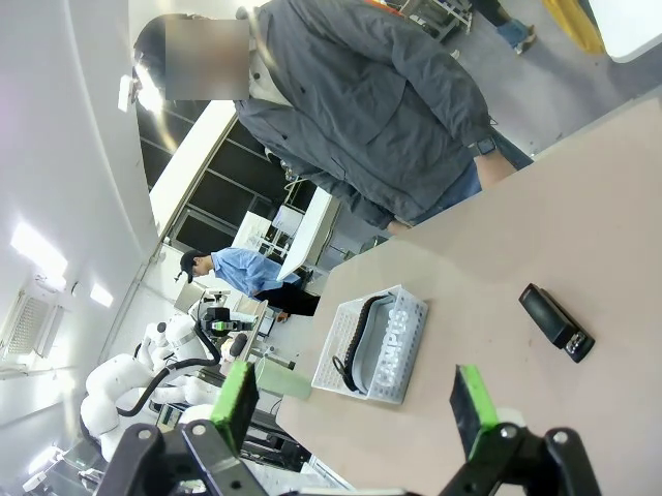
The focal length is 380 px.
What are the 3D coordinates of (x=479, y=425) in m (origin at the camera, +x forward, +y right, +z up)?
(0.094, 0.044, -0.047)

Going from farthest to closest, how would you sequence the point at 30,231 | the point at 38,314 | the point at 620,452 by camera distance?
the point at 38,314
the point at 30,231
the point at 620,452

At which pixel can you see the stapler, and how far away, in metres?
(555,322), 0.351 metres

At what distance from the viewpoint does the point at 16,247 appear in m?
2.147

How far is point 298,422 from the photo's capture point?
3.652ft

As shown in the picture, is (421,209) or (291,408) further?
(291,408)

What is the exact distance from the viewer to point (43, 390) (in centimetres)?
334.3

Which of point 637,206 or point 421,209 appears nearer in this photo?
point 637,206

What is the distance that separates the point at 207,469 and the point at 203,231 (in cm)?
694.2

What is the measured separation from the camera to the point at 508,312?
51.1 cm

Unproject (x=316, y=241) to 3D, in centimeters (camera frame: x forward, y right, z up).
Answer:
(282.2, -6.3, 13.5)

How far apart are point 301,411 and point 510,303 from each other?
832 mm

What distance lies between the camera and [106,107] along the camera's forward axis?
2.725 m

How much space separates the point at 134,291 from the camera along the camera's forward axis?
6103 mm

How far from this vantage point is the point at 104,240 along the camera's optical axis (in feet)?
13.290

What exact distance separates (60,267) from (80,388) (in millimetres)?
2667

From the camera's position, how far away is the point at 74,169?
2.685 metres

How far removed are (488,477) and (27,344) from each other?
3894 millimetres
